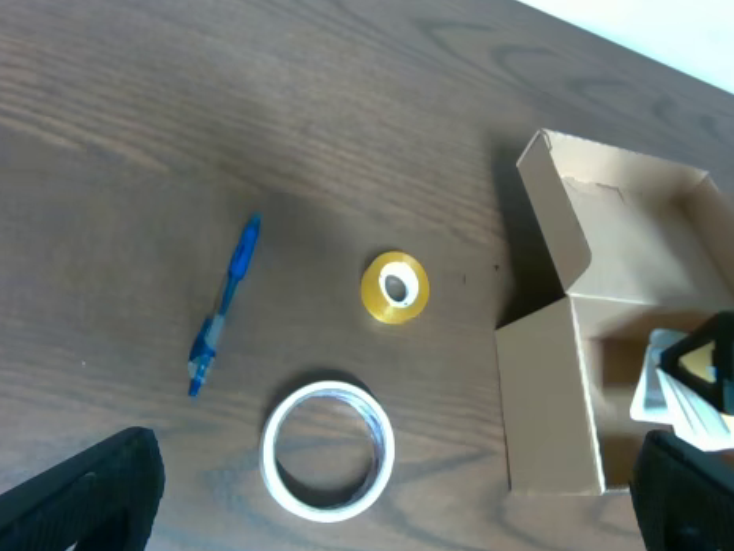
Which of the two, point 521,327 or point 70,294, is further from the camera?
point 521,327

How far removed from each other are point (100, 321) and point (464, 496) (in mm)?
291

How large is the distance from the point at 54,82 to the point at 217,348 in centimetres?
23.7

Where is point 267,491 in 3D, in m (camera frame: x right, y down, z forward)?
(-0.066, 0.145, 0.347)

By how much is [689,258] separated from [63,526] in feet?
1.634

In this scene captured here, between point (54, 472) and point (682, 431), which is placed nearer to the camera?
point (54, 472)

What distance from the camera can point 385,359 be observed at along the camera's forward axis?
40.6cm

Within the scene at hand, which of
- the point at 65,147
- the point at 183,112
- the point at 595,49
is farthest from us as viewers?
the point at 595,49

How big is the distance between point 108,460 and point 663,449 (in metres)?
0.091

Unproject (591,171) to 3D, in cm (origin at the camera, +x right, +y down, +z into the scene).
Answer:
(20.2, -9.4, 45.0)

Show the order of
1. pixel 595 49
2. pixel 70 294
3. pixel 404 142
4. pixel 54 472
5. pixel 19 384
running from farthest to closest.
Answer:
pixel 595 49
pixel 404 142
pixel 70 294
pixel 19 384
pixel 54 472

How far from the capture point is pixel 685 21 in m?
0.624

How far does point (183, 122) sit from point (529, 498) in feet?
1.347

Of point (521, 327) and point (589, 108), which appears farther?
point (589, 108)

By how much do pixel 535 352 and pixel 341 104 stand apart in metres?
0.280

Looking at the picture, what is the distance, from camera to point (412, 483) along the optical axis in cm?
37.9

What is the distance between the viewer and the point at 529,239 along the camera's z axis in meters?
0.496

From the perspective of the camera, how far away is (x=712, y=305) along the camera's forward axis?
1.355 ft

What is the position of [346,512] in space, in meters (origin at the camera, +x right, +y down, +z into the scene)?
(-0.013, 0.155, 0.336)

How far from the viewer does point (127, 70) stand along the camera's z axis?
417 millimetres

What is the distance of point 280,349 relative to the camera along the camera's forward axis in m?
0.382

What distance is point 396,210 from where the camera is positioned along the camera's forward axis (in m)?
0.457

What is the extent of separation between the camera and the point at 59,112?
1.272 feet
